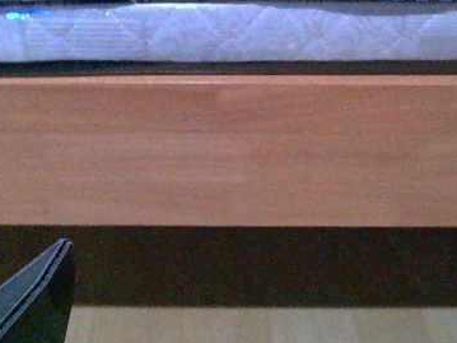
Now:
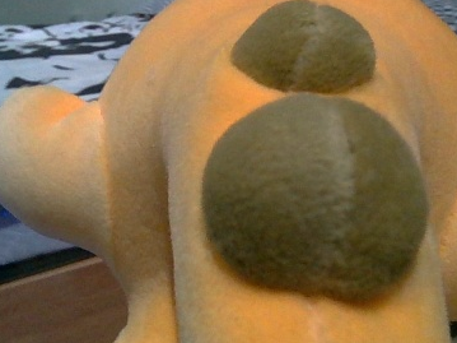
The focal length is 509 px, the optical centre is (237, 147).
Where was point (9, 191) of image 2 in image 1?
moved
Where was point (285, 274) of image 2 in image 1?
moved
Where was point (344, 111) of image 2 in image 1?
out of view
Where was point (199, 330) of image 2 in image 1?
moved
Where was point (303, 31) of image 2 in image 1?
out of view
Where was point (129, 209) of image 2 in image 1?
out of view
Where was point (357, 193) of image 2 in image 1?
moved
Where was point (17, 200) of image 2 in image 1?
moved
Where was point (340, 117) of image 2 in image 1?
out of view
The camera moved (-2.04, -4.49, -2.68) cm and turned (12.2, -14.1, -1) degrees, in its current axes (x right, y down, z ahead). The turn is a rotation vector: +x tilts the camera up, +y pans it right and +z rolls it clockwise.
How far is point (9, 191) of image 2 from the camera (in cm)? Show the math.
In image 1: it moved, so can't triangulate
Depth by eye ≈ 13.1 cm
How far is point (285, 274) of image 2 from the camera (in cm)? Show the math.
In image 1: it moved, so can't triangulate
Depth by eye ≈ 5.5 cm
